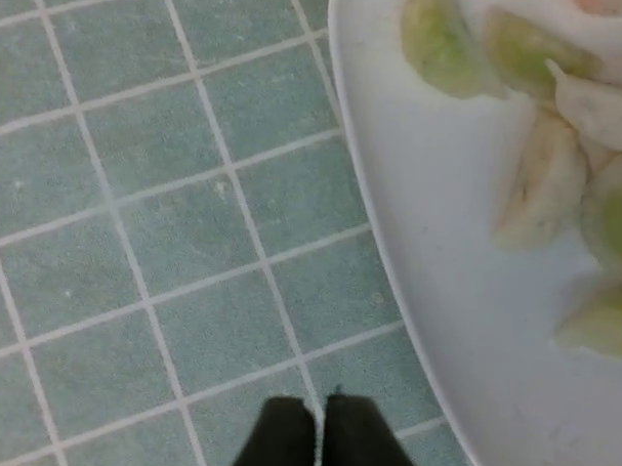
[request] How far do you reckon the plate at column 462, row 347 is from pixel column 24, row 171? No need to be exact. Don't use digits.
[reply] One hundred seventy-nine millimetres.
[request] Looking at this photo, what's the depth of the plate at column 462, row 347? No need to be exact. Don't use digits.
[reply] Three hundred forty-nine millimetres.
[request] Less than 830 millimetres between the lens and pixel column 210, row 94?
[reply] Yes.
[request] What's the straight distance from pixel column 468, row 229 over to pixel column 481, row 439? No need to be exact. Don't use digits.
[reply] Eighty millimetres.
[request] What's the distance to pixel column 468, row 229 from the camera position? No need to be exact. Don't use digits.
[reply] Three hundred fifty-nine millimetres.
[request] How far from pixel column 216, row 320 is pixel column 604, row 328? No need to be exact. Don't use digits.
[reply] One hundred forty-five millimetres.
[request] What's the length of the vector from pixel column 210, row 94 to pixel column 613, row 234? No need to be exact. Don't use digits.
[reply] One hundred sixty-four millimetres.
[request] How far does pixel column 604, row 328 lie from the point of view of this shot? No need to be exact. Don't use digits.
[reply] Three hundred forty-eight millimetres.
